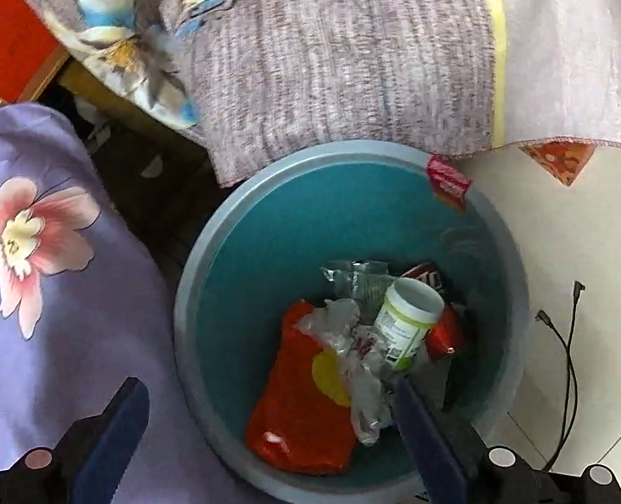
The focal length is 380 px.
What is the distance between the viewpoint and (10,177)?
28.8 centimetres

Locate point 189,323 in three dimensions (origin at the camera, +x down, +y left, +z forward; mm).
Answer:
(51, 86, 261)

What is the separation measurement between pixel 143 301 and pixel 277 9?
9.42 inches

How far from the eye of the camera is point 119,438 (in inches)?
3.26

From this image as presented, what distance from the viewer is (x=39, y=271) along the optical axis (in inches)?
9.16

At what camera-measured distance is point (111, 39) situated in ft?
1.11

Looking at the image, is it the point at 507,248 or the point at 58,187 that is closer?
the point at 507,248

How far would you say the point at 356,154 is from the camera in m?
0.25

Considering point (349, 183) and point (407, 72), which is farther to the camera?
point (349, 183)

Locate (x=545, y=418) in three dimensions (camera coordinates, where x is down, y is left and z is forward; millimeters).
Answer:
(252, -385, 482)

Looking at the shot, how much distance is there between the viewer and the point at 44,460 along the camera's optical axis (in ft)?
0.20

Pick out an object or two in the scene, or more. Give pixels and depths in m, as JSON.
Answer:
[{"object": "teal trash bin", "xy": [215, 280], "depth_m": 0.285}, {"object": "white jar", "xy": [405, 324], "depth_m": 0.312}, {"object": "red snack wrapper", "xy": [295, 411], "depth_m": 0.264}]

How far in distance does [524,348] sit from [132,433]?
0.601ft

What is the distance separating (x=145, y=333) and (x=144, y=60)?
1.104 ft

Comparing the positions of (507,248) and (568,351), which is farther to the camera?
(568,351)

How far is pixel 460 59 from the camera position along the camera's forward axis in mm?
210

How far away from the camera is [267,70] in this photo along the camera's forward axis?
10.06 inches

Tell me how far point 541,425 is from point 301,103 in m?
0.58
